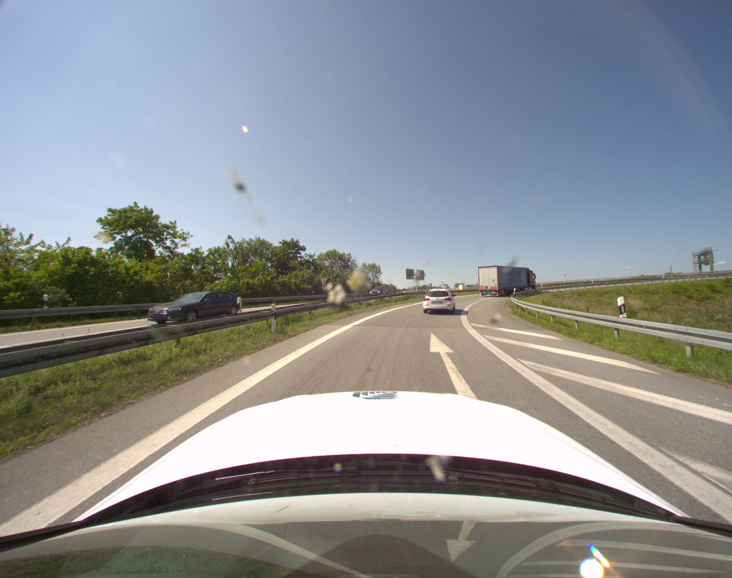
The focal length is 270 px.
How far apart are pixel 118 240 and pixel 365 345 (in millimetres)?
25574

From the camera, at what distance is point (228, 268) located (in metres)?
28.5

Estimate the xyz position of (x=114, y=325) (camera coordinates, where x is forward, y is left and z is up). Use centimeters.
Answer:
(1185, 1110, -164)

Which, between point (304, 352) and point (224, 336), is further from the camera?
point (224, 336)

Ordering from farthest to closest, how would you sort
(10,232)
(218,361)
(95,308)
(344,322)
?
(10,232), (95,308), (344,322), (218,361)

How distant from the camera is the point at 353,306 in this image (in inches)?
786

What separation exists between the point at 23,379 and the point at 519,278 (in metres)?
46.3

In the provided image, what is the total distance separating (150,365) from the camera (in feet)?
17.5

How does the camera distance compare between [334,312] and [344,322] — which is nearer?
[344,322]

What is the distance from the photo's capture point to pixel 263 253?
38318mm

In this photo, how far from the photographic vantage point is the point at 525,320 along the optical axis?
13.2 meters

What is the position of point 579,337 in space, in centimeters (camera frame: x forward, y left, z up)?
(830, -632, -150)

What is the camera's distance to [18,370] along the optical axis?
3621 mm

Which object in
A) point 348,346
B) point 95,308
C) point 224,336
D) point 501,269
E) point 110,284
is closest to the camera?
point 348,346

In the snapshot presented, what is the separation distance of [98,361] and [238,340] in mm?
2832

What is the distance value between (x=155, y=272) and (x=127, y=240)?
6.35 m

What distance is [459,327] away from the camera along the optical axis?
10773 mm

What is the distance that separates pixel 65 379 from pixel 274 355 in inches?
125

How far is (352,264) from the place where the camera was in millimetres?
53790

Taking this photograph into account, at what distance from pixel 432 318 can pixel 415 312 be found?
121 inches

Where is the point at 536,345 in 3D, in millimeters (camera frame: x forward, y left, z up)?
(7302, -4411, -1541)

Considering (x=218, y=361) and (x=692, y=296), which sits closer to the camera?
(x=218, y=361)

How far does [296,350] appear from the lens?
6643mm
